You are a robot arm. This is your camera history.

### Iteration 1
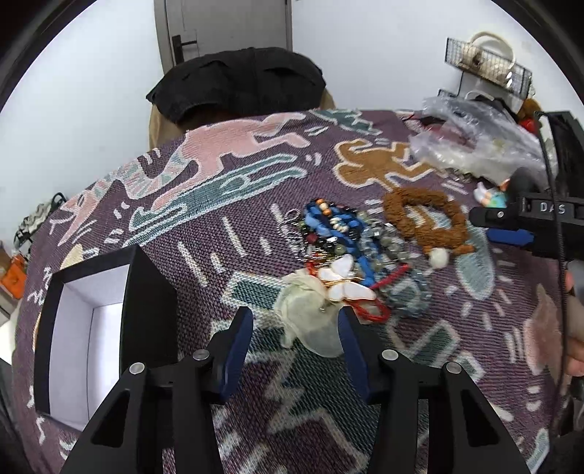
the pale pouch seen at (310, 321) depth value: 13.9cm.
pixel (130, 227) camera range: 21.1cm.
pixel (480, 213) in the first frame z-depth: 15.0cm.
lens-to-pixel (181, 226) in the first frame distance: 20.5cm.

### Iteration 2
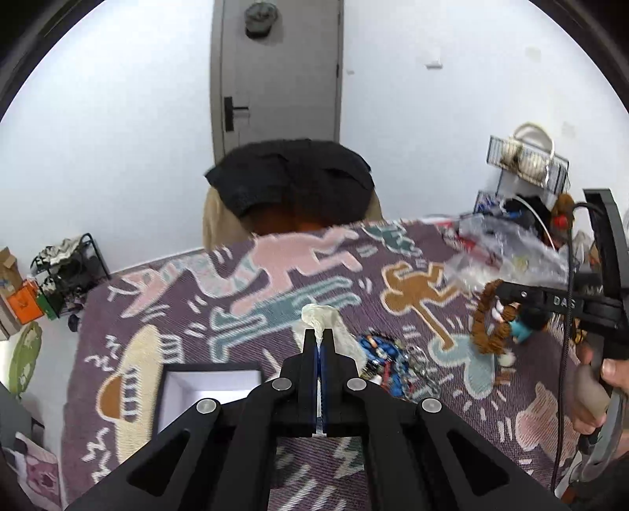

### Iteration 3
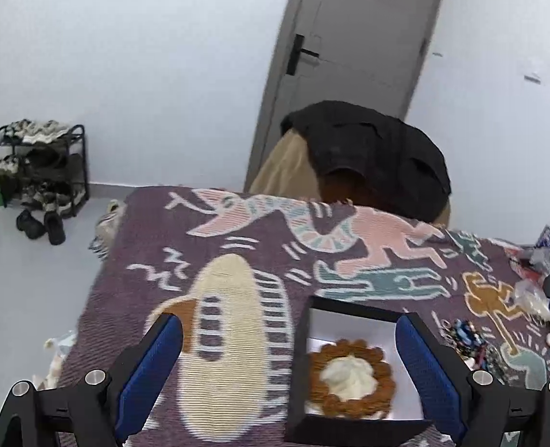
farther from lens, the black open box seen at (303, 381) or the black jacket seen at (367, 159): The black jacket.

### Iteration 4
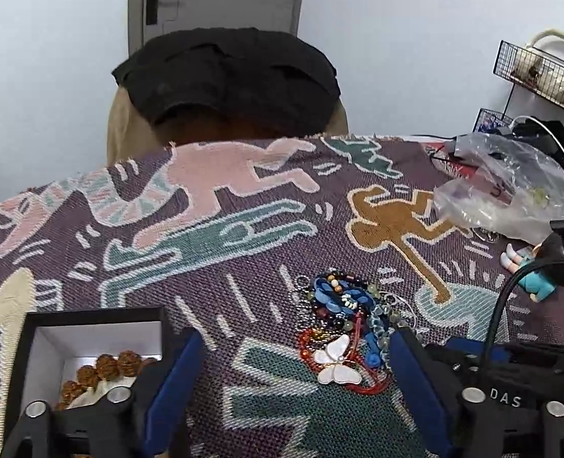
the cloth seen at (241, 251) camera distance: 29.8cm.
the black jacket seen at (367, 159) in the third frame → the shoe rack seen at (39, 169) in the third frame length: 170.8cm.
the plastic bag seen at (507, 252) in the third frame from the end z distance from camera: 36.4cm.
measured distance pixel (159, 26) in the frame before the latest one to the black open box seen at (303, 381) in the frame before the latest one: 168.4cm.
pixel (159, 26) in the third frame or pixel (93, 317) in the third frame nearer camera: Pixel (93, 317) in the third frame.
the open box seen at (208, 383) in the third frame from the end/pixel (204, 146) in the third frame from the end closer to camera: The open box seen at (208, 383) in the third frame from the end.
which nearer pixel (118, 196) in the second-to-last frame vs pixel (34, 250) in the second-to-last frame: Pixel (34, 250) in the second-to-last frame.
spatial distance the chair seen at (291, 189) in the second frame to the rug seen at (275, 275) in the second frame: 33.5cm.
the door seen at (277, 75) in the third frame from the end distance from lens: 115.2cm.
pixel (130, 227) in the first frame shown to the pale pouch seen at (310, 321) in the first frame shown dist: 22.6cm.
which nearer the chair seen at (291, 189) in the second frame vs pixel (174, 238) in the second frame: The chair seen at (291, 189) in the second frame.
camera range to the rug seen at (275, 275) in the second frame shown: 40.1cm.
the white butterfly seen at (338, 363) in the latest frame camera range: 20.6cm.
